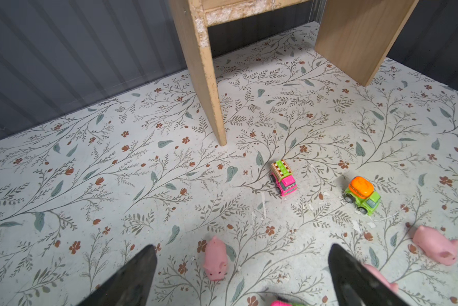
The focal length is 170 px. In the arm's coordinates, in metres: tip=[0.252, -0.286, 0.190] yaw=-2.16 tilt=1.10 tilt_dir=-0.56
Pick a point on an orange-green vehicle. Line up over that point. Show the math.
Orange-green vehicle: at (361, 194)
Going straight down, the gripper lands at: (247, 276)
Error right in the image ≈ 0.173 m
Error up in the image ≈ 0.092 m
Image right, in the arm's axes = (cos(yaw), sin(yaw)) = (cos(-2.16), sin(-2.16)) = (-0.556, -0.831)
Image up, in the arm's axes = (-sin(yaw), cos(yaw)) = (0.831, -0.556)
Move = error right × image right + error up × image up = 0.173 × (-0.556, -0.831) + 0.092 × (0.831, -0.556) = (-0.020, -0.195) m
Goal = tip + move = (0.252, -0.286) + (-0.020, -0.195) = (0.232, -0.481) m
Distance to move = √((-0.020)² + (-0.195)²) = 0.196 m
Lined up already (within 0.02 m)? 0.196 ≥ 0.02, so no
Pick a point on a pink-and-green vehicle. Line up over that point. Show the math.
Pink-and-green vehicle: at (281, 177)
Going straight down, the gripper lands at: (247, 276)
Error right in the image ≈ 0.060 m
Error up in the image ≈ 0.123 m
Image right, in the arm's axes = (cos(yaw), sin(yaw)) = (cos(-2.16), sin(-2.16)) = (-0.556, -0.831)
Image up, in the arm's axes = (-sin(yaw), cos(yaw)) = (0.831, -0.556)
Move = error right × image right + error up × image up = 0.060 × (-0.556, -0.831) + 0.123 × (0.831, -0.556) = (0.069, -0.118) m
Goal = tip + move = (0.252, -0.286) + (0.069, -0.118) = (0.321, -0.404) m
Distance to move = √(0.069² + (-0.118)²) = 0.137 m
Lined up already (within 0.02 m)? 0.137 ≥ 0.02, so no
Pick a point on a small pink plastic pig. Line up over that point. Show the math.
Small pink plastic pig: at (440, 249)
Going straight down, the gripper lands at: (247, 276)
Error right in the image ≈ 0.250 m
Error up in the image ≈ 0.022 m
Image right, in the arm's axes = (cos(yaw), sin(yaw)) = (cos(-2.16), sin(-2.16)) = (-0.556, -0.831)
Image up, in the arm's axes = (-sin(yaw), cos(yaw)) = (0.831, -0.556)
Move = error right × image right + error up × image up = 0.250 × (-0.556, -0.831) + 0.022 × (0.831, -0.556) = (-0.121, -0.220) m
Goal = tip + move = (0.252, -0.286) + (-0.121, -0.220) = (0.131, -0.506) m
Distance to move = √((-0.121)² + (-0.220)²) = 0.251 m
Lined up already (within 0.02 m)? 0.251 ≥ 0.02, so no
